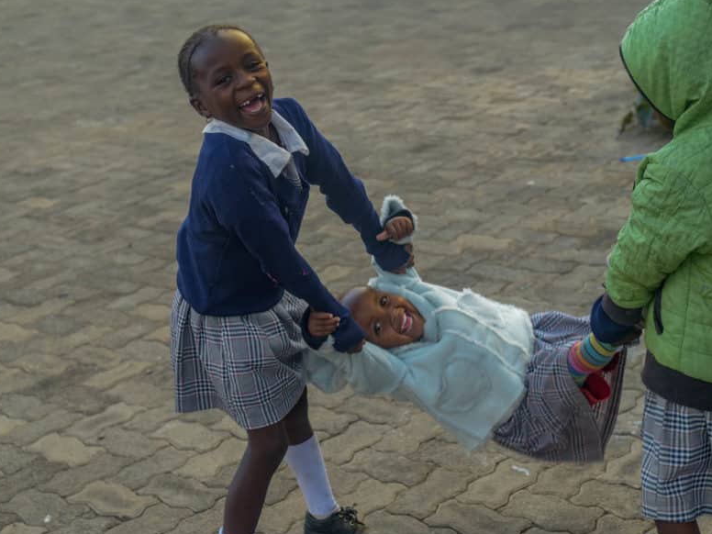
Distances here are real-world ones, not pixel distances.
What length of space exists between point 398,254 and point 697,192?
40.3 inches

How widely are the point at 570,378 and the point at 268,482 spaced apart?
0.91 meters

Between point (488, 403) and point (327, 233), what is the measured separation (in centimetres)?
329

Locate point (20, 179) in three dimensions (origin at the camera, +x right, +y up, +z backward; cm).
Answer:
(-232, 61, -789)

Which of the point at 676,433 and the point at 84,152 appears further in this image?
the point at 84,152

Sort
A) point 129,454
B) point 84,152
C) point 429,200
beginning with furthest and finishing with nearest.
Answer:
point 84,152, point 429,200, point 129,454

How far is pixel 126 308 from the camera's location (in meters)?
5.54

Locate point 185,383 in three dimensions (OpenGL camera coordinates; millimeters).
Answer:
(-473, -323, -3143)

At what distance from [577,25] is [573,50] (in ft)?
3.78

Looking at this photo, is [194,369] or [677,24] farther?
[194,369]

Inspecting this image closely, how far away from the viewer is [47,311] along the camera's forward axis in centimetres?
562

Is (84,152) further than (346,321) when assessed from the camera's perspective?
Yes

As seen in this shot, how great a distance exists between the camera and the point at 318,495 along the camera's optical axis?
343 cm

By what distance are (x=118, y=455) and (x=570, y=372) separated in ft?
6.50

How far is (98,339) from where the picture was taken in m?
5.24

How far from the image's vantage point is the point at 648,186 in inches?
99.5

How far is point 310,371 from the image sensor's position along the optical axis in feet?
10.3

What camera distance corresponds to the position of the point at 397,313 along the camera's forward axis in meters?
3.15

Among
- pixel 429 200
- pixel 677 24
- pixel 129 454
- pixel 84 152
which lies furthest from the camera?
pixel 84 152

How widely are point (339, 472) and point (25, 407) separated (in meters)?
1.49

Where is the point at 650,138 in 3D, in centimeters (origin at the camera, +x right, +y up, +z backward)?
(192, 84, -728)

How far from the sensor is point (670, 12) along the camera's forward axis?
248cm

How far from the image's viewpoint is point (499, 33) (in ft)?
36.4
